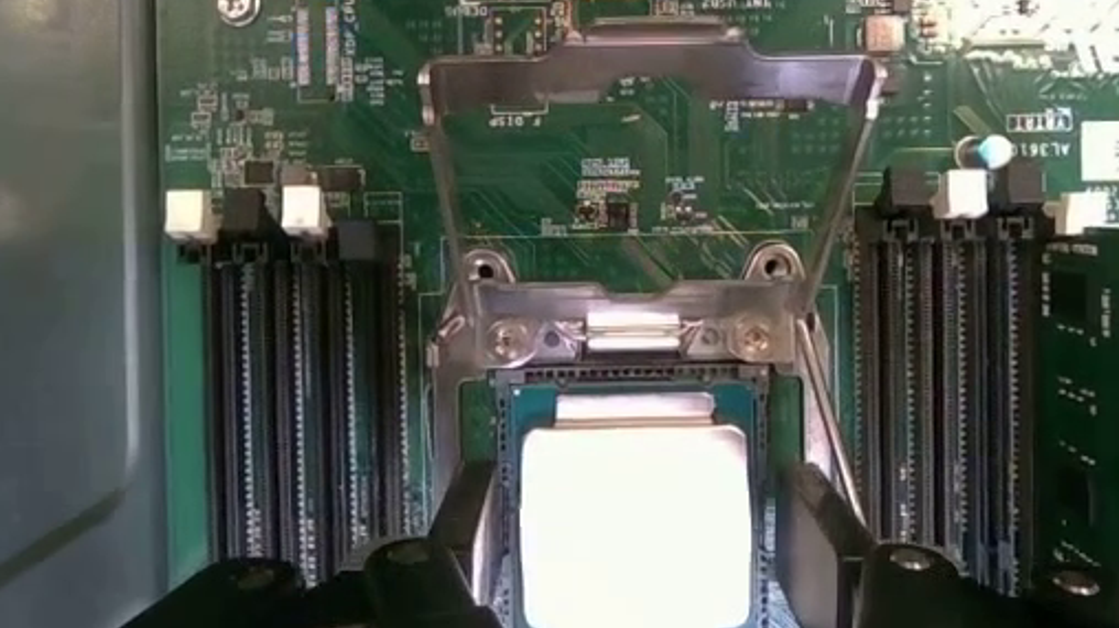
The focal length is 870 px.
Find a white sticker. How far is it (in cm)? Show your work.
Pixel: (1113, 144)
Endpoints: (1115, 122), (1115, 181)
Apparent span = 181 - 122 = 59 px
Physical span ~ 1.1 cm
Depth = focal length * physical span / apparent span = 870 * 1.1 / 59 = 16.2 cm
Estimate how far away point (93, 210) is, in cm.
15.0
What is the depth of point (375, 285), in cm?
16.5
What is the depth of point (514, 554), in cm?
16.4
